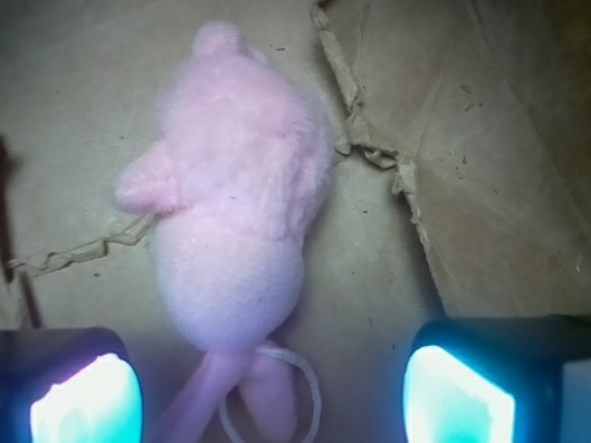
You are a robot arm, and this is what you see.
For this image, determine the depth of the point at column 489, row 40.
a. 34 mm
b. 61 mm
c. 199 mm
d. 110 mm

d

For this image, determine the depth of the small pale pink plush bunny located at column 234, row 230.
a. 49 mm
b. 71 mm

b

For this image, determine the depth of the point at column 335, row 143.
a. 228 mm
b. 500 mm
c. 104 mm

c

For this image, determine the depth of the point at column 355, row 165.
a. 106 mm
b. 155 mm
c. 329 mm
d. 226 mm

a

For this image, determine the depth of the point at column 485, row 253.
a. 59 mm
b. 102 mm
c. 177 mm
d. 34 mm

b

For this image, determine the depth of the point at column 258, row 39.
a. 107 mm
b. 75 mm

a

